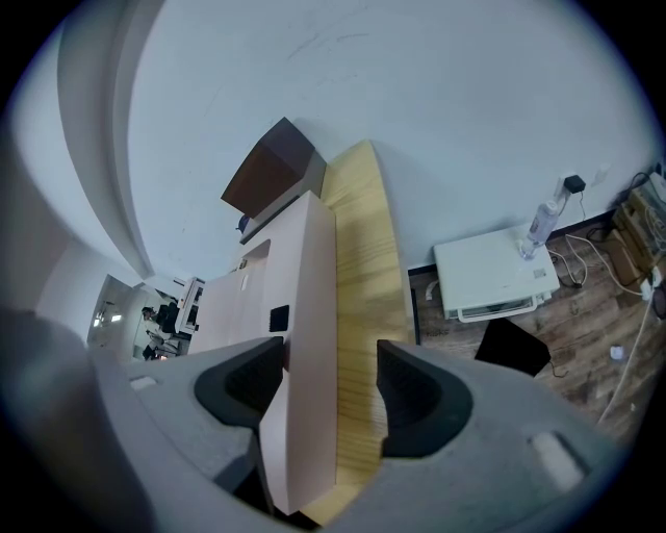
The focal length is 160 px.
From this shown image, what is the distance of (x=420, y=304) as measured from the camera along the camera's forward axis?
0.755 metres

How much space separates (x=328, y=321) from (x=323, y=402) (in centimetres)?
6.4

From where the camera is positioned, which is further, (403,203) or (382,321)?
(403,203)

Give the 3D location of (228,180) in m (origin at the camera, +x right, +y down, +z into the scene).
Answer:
(-0.317, -0.263, 0.405)

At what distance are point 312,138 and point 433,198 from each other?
0.363m

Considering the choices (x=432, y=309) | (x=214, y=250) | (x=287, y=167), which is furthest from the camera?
(x=214, y=250)

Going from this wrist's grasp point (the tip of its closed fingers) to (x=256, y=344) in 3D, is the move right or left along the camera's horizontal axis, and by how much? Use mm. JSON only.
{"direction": "left", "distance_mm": 32}

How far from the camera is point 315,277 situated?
4.93 inches

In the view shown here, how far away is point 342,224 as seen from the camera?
8.33 inches

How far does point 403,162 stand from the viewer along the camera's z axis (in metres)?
0.323

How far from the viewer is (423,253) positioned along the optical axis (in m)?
0.631

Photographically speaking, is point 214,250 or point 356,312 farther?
point 214,250

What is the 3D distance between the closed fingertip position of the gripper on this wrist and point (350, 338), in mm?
42

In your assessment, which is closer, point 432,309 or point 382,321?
point 382,321

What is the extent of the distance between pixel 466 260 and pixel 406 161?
0.426 metres

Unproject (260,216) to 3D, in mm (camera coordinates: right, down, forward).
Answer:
(-161, -114, 337)

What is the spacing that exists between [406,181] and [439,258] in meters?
0.351

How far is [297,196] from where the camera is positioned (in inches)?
9.73

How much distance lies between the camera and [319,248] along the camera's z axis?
0.136 meters

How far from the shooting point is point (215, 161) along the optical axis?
0.346 metres

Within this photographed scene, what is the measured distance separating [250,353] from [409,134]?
43.3cm

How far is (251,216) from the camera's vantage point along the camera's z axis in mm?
365

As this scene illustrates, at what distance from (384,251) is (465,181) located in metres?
0.411

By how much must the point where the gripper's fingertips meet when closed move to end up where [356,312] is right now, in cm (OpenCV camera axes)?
(3.1, -0.8, 3.8)

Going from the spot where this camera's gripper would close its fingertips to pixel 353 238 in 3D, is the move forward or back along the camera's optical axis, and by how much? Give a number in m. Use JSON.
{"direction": "forward", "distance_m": 0.082}

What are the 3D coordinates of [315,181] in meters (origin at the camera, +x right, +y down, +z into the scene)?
(-0.029, -0.166, 0.291)

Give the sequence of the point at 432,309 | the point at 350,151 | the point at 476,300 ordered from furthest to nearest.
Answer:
the point at 432,309 > the point at 476,300 > the point at 350,151
